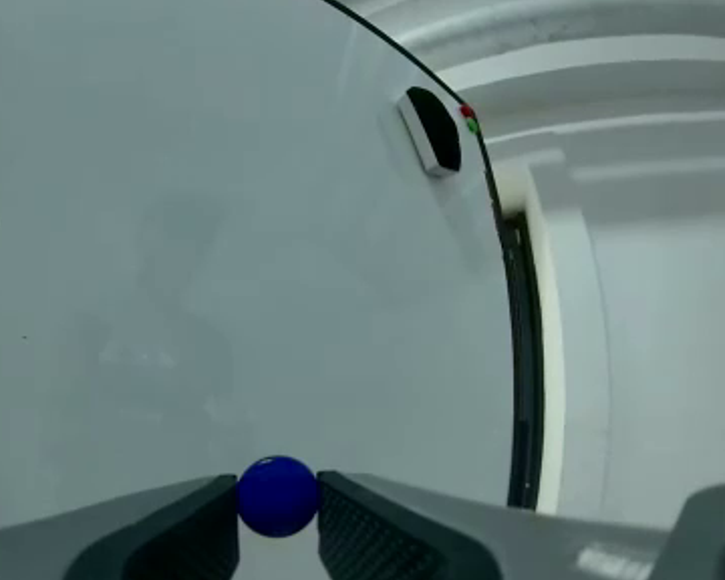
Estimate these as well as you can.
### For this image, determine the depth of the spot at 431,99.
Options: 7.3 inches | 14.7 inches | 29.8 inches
14.7 inches

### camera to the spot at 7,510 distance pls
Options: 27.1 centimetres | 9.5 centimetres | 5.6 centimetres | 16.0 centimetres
5.6 centimetres

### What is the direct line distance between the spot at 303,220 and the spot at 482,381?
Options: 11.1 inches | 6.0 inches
11.1 inches

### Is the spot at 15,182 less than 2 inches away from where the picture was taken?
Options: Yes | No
No

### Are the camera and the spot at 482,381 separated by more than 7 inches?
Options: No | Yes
Yes

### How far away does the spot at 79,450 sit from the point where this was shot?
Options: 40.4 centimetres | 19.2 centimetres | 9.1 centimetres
9.1 centimetres

